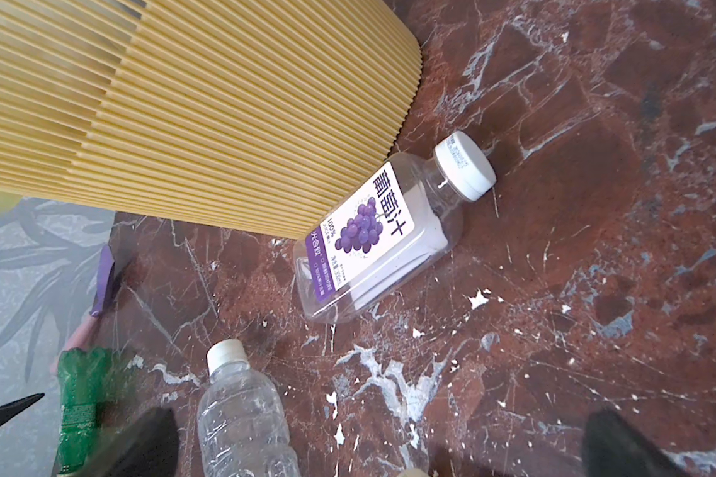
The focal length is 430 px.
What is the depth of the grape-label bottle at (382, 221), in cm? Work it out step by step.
Physical span: about 6.9 cm
Endpoints: (355, 191), (425, 268)
Apparent span = sqrt((425 - 355)^2 + (268 - 191)^2) = 104 px
Distance = focal length * physical span / apparent span = 430 * 6.9 / 104 = 28.5 cm
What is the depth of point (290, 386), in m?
0.35
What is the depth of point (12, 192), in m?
0.22
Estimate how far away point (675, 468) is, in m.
0.07
